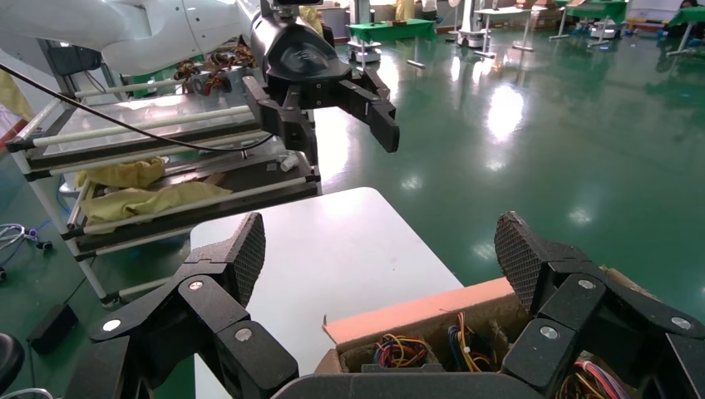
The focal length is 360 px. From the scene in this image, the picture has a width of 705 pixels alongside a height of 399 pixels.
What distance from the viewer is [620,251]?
6.236ft

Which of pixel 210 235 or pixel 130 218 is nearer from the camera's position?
pixel 210 235

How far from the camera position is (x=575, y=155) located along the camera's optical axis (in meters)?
2.817

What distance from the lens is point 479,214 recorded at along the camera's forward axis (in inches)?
86.87

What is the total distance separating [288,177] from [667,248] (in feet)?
6.633

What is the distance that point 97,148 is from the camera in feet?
4.053

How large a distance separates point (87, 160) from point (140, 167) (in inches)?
11.20

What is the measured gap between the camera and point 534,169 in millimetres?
2641

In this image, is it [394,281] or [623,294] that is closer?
[623,294]

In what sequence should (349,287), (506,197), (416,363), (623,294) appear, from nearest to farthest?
(623,294) < (416,363) < (349,287) < (506,197)

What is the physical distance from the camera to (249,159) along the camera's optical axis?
1.836 m

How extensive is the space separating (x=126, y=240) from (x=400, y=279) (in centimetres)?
112.0

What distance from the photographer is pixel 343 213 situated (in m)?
1.050

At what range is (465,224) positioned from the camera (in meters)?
2.140

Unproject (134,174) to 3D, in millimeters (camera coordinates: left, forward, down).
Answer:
(923, 1507, -119)

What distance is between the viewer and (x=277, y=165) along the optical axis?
1.782 m

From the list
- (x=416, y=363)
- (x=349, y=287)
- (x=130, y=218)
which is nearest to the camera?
(x=416, y=363)

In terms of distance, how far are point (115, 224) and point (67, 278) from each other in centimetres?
80.5

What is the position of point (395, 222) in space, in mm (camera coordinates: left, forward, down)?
(-112, 1012, 53)

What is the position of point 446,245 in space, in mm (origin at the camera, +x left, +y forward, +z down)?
(-503, 1985, 232)

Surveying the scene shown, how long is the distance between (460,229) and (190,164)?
4.907 ft

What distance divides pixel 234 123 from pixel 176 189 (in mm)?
351

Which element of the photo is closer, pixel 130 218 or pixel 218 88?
pixel 130 218
